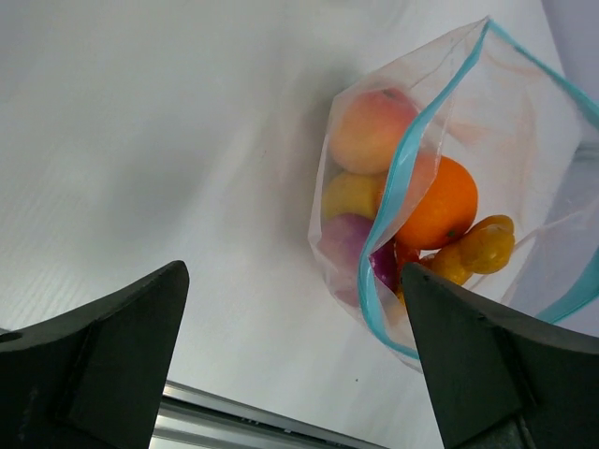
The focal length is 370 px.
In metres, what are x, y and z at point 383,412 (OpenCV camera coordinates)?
(0.114, 0.255, 0.501)

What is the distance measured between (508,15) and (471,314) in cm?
59.7

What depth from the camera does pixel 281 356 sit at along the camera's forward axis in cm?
37.8

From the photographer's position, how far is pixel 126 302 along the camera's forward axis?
99 millimetres

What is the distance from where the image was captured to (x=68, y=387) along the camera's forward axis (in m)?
0.073

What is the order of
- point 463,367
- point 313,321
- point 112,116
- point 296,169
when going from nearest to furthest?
point 463,367 → point 112,116 → point 296,169 → point 313,321

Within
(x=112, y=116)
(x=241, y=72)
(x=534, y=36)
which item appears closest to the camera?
(x=112, y=116)

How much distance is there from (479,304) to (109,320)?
0.315 feet

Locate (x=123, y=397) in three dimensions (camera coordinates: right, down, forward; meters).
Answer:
(-0.047, 0.045, 0.095)

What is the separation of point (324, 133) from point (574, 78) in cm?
58.2

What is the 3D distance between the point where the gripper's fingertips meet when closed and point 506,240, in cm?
15.1

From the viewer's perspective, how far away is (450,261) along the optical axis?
0.837 feet

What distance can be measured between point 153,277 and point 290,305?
26.1 cm

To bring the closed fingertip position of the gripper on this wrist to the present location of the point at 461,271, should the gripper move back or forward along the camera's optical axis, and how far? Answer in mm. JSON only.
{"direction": "forward", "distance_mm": 101}

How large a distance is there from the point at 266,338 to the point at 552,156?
2.093 feet

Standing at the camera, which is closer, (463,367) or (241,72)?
(463,367)

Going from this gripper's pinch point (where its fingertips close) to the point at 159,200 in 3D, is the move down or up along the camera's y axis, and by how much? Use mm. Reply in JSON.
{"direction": "up", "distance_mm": 41}

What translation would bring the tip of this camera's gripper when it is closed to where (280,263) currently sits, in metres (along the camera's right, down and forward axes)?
(-0.018, 0.015, 0.209)

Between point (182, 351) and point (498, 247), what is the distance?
0.259m

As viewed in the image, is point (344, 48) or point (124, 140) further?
point (344, 48)

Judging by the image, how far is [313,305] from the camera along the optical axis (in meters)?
0.393

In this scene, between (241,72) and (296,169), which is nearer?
(241,72)

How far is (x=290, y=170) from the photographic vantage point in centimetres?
34.8

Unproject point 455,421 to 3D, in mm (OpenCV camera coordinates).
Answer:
(43, 54, 101)

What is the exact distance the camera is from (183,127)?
285mm

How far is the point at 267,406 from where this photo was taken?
378 mm

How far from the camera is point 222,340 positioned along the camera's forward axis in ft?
1.099
